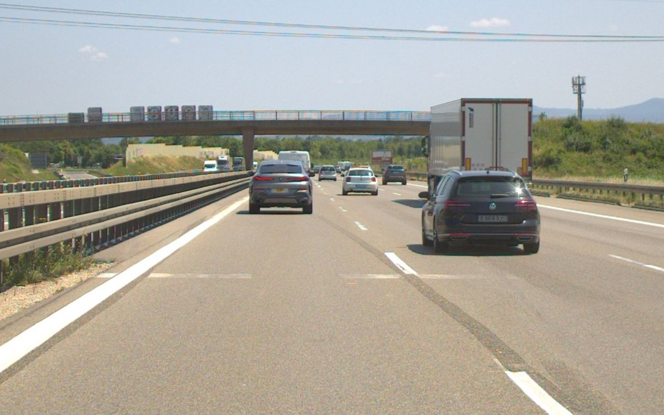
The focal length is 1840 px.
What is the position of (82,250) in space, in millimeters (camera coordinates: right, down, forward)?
(-3530, 611, 26056)

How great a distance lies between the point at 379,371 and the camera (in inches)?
524

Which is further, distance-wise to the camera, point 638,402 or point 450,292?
point 450,292

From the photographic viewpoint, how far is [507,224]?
2954cm

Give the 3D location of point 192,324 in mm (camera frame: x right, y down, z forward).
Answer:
(-1291, 1076, 17060)

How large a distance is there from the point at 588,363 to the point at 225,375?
2883mm

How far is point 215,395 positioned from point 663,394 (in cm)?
294

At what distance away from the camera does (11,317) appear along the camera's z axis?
18.1 meters

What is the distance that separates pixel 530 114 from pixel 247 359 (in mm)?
52256

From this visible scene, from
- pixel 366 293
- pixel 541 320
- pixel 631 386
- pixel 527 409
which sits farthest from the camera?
pixel 366 293

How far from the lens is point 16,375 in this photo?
13.0 m

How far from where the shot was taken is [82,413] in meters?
11.0

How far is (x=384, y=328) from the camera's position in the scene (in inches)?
659

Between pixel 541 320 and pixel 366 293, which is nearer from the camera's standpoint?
pixel 541 320

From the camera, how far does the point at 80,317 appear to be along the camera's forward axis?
17.9m

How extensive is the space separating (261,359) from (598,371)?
2573 millimetres

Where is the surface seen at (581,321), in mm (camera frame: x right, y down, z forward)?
(2368, 1071, 17486)

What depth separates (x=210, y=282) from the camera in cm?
2263

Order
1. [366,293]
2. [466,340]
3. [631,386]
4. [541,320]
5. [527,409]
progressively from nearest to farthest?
[527,409]
[631,386]
[466,340]
[541,320]
[366,293]

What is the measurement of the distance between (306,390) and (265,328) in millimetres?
4333

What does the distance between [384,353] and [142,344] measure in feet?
6.71

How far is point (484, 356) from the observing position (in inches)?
565

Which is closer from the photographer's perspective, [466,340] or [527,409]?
[527,409]
